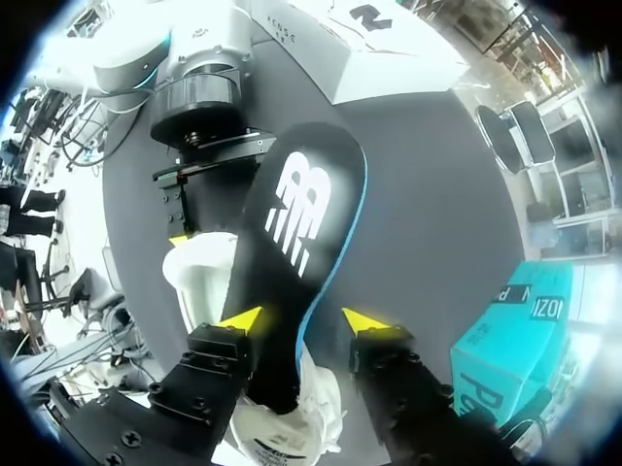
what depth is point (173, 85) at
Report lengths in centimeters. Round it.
8 cm.
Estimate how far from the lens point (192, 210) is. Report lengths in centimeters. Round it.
21 cm.
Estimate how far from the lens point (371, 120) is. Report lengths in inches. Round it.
10 in.
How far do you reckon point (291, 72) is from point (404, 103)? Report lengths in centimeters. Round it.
19 cm.
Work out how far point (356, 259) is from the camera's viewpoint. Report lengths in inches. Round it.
9 in.
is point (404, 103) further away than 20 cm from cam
Yes.
